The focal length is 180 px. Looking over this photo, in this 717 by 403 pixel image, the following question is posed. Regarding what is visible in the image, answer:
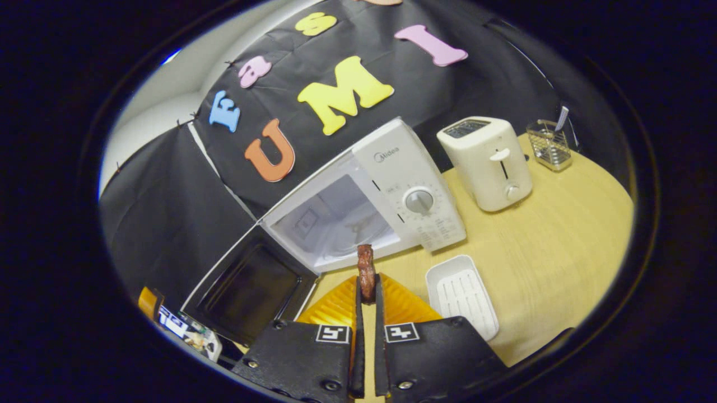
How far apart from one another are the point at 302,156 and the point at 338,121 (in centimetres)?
23.7

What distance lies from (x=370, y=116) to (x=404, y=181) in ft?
1.668

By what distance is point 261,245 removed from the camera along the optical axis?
37.4cm

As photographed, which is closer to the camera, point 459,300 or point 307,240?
point 459,300

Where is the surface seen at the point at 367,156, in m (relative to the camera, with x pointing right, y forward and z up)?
(0.010, 0.229, 0.073)

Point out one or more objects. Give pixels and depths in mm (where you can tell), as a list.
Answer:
- table (548, 252)
- empty white ridged tray (462, 294): 185 mm
- white toaster (487, 162): 232 mm
- wire basket (549, 146)

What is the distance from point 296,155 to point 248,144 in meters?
0.292

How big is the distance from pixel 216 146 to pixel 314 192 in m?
0.884

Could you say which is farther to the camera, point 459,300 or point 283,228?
point 283,228

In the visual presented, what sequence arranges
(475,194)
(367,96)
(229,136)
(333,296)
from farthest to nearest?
(229,136) → (367,96) → (475,194) → (333,296)

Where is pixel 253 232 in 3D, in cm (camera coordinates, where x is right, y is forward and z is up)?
(-25.5, 37.0, -7.2)

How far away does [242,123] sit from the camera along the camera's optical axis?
0.676m

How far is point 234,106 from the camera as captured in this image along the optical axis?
63.9 cm

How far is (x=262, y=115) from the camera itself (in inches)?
26.53

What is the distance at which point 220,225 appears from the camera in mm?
805

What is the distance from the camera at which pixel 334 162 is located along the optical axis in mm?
271

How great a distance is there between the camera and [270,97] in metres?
0.635

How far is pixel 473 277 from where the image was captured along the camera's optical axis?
19.7 cm
